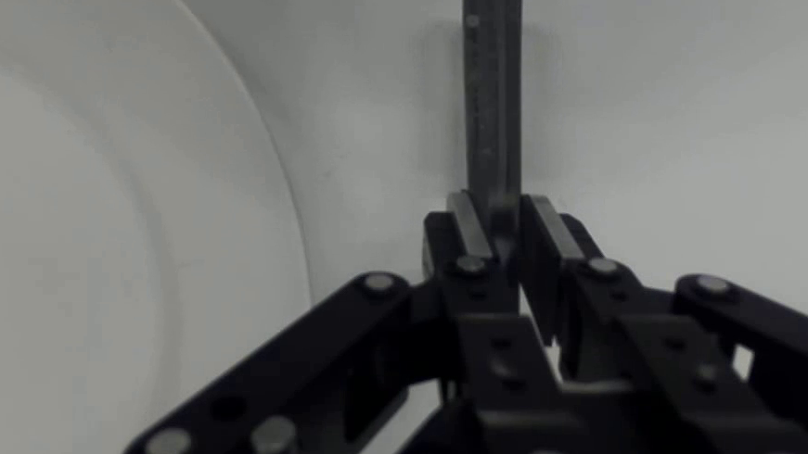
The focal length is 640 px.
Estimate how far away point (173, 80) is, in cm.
16.5
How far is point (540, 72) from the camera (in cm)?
18.2
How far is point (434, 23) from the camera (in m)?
0.18
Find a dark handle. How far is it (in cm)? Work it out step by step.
Pixel: (493, 87)
Opposite edges: (464, 109), (520, 109)
Apparent span = 520 - 464 = 56 px
Actual span: about 1.5 cm
Depth = focal length * actual span / apparent span = 640 * 1.5 / 56 = 17.1 cm
